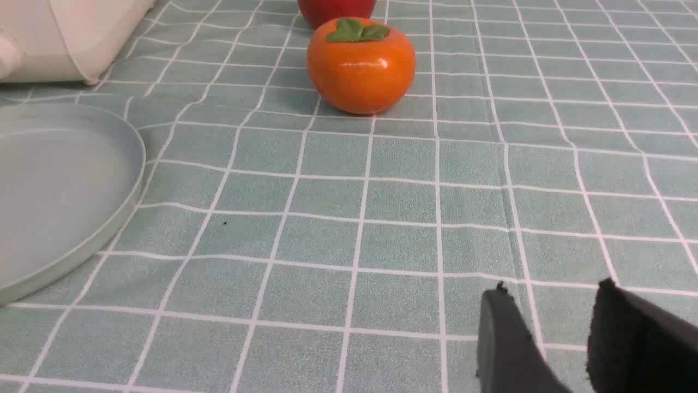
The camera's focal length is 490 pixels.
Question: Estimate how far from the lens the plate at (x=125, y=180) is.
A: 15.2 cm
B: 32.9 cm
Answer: B

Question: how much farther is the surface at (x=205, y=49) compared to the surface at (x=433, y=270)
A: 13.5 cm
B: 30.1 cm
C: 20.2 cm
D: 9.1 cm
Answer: C

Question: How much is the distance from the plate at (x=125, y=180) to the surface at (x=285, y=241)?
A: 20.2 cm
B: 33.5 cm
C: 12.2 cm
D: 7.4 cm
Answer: C

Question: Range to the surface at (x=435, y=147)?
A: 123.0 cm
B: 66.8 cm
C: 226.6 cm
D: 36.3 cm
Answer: D

